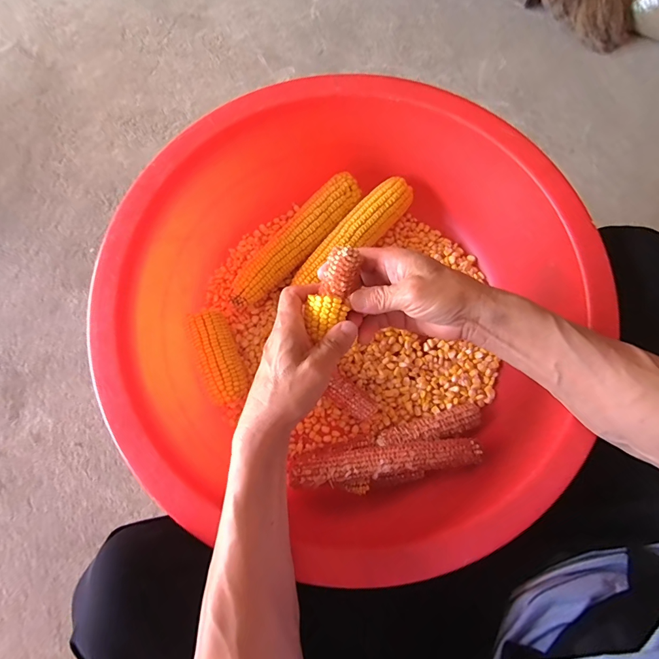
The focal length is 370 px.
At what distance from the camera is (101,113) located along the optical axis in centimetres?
94.1

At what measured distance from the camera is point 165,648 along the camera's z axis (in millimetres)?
282

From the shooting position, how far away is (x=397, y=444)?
43.1 centimetres

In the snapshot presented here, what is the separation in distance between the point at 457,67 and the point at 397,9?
24.2 centimetres

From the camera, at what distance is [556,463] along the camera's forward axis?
0.338 meters

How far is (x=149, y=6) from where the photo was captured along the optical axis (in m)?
1.003

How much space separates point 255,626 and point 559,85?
131.8cm

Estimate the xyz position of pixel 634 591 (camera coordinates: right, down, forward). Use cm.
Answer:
(28.6, 24.6, 34.6)

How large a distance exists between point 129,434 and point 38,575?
2.119 feet

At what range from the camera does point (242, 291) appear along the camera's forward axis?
467 mm

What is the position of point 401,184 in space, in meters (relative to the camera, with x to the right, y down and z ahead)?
(0.095, -0.193, 0.490)

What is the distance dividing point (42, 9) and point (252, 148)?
1.078m

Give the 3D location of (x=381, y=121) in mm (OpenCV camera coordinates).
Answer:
(64, -256, 454)

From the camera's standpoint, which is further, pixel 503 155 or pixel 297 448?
pixel 297 448

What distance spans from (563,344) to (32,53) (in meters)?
1.394

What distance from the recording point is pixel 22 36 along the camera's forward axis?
3.233 feet

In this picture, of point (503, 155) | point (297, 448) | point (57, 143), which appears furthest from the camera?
point (57, 143)

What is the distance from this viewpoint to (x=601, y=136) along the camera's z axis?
996 mm

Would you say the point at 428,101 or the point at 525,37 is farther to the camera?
the point at 525,37

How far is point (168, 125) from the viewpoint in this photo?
94.2cm

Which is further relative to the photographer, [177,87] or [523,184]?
[177,87]

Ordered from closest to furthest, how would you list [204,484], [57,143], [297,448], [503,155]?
[204,484] < [503,155] < [297,448] < [57,143]

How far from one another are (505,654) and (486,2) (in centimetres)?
143.1
